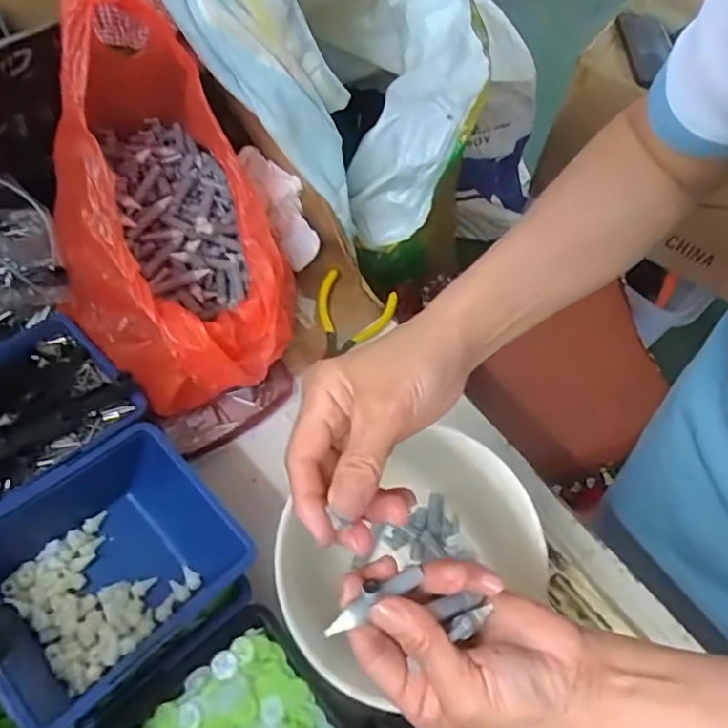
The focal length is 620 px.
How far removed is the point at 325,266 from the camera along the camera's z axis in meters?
0.583

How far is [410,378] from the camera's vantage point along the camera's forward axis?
0.292m

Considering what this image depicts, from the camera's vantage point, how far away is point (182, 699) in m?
0.387

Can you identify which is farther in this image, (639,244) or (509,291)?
(639,244)

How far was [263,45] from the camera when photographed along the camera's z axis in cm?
46.8

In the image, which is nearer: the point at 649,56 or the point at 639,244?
the point at 639,244

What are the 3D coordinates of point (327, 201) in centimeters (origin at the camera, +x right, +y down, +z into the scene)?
(-3.2, -14.6, 53.6)

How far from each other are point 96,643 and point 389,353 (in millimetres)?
258

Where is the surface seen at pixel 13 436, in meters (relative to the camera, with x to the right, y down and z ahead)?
(-0.250, 0.049, 0.458)

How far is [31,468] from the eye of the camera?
46.1 cm

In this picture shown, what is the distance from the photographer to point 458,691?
10.60 inches

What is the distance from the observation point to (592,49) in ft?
2.844

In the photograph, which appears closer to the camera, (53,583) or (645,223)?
(645,223)

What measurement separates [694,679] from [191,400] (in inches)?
14.38

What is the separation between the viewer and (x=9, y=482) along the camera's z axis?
460 millimetres

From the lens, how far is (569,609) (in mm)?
457

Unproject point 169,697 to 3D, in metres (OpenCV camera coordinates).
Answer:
(-0.114, 0.194, 0.390)

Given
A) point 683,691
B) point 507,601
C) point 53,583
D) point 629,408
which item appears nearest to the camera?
point 683,691

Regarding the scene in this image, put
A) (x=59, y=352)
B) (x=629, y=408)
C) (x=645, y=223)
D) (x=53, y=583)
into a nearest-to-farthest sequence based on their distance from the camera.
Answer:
1. (x=645, y=223)
2. (x=53, y=583)
3. (x=59, y=352)
4. (x=629, y=408)

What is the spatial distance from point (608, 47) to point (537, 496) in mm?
719

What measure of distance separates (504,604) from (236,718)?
0.187m

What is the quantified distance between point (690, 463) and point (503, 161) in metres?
0.713

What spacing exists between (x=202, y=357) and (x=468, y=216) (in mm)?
985
